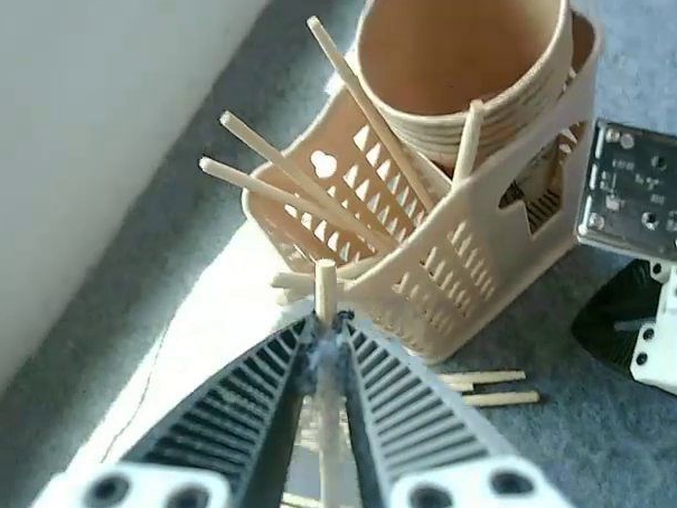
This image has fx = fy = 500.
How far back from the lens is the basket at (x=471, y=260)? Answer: 249 mm
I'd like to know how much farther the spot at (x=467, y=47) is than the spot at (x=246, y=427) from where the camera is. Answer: 133 mm
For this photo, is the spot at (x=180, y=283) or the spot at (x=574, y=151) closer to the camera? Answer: the spot at (x=574, y=151)
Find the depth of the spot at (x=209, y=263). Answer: 444 mm
